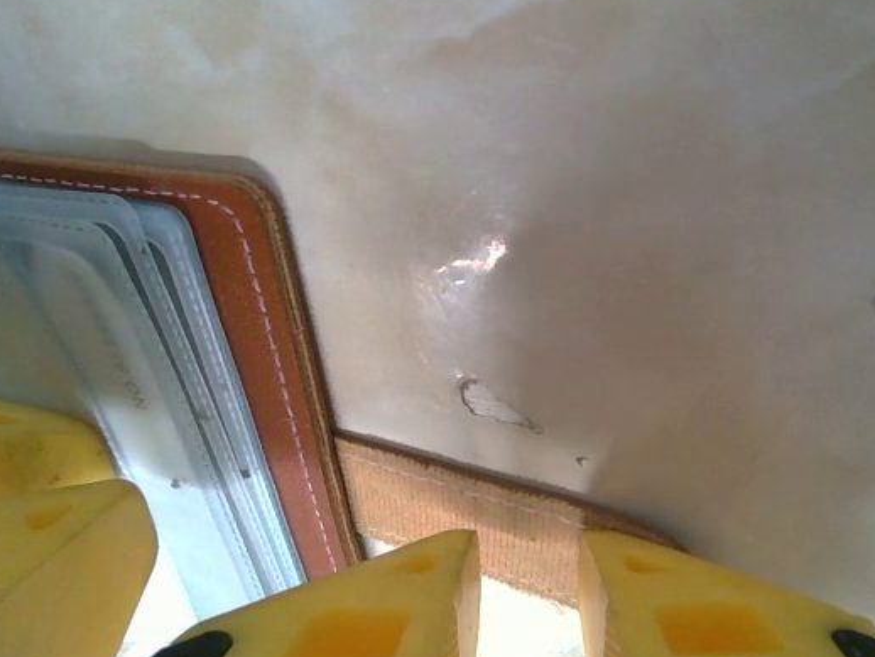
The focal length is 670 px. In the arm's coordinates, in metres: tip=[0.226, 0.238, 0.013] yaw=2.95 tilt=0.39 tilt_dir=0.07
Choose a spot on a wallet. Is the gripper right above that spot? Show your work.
Wallet: at (266, 336)
Spot straight below the gripper: (545, 533)
Offset right in the image ≈ -0.039 m
Offset up in the image ≈ 0.028 m
Image right, in the arm's axes = (cos(yaw), sin(yaw)) = (cos(2.95), sin(2.95)) = (-0.982, 0.190)
Image up, in the arm's axes = (-sin(yaw), cos(yaw)) = (-0.190, -0.982)
Move = offset right * image right + offset up * image up = -0.039 * (-0.982, 0.190) + 0.028 * (-0.190, -0.982) = (0.033, -0.035) m
Goal = tip + move = (0.226, 0.238) + (0.033, -0.035) = (0.259, 0.203) m
Length of the move = sqrt(0.033^2 + (-0.035)^2) = 0.048 m
Lined up (within 0.02 m)? 0.048 >= 0.02, so no
